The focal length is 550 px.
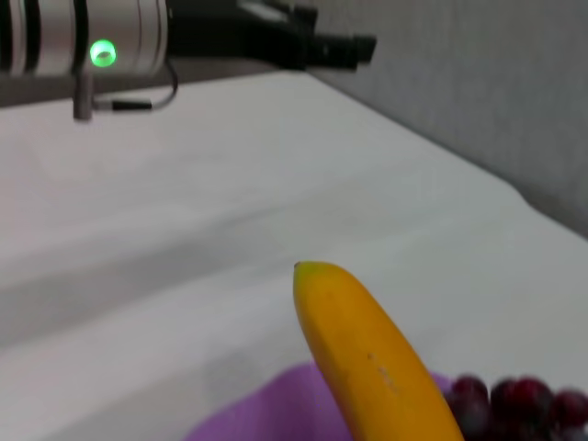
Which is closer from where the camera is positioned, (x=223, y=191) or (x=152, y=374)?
(x=152, y=374)

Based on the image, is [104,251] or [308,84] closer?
[104,251]

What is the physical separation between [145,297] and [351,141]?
333 millimetres

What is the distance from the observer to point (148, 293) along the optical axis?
0.407m

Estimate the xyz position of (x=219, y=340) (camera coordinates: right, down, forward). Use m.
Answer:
(-0.055, 0.081, 0.381)

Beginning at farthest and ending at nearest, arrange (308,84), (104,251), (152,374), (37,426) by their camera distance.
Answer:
(308,84) → (104,251) → (152,374) → (37,426)

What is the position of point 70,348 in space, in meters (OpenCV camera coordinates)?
(-0.147, 0.081, 0.359)

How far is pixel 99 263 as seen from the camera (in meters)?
0.427

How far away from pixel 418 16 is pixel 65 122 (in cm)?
41.4

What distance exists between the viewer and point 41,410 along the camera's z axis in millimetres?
325

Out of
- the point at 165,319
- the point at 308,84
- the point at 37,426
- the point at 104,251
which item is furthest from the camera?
the point at 308,84

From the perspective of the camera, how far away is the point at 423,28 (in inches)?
25.77

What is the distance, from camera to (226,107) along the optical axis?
2.229ft

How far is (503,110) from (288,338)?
0.377 m

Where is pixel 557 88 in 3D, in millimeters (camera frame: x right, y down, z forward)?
(255, -132, 558)

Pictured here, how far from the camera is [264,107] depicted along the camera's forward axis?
69.3cm

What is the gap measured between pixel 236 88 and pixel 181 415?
1.609 feet

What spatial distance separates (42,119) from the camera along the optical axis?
1.970 feet

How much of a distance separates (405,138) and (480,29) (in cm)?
14.3

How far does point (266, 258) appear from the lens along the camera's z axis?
1.499 ft

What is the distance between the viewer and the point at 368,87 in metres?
0.744

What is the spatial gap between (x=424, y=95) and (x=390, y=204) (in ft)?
0.656

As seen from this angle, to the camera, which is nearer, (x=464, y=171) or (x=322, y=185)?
(x=322, y=185)
